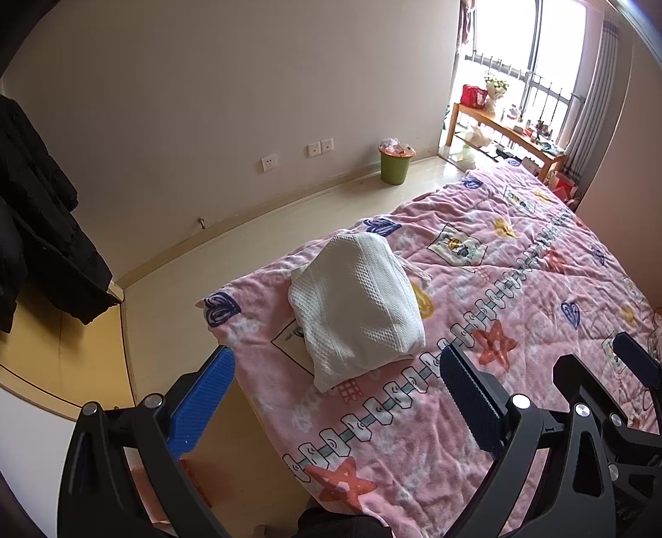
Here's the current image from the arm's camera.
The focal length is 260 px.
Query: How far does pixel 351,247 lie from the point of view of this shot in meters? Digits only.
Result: 0.666
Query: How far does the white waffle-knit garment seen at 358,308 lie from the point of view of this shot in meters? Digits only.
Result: 0.594
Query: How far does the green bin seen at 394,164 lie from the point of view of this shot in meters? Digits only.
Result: 1.616
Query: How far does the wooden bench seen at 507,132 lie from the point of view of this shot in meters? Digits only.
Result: 1.544
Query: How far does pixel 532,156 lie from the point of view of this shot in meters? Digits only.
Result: 1.572
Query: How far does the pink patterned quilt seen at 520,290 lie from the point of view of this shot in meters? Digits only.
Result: 0.695
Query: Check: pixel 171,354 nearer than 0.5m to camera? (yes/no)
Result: No
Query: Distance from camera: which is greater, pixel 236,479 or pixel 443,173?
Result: pixel 443,173
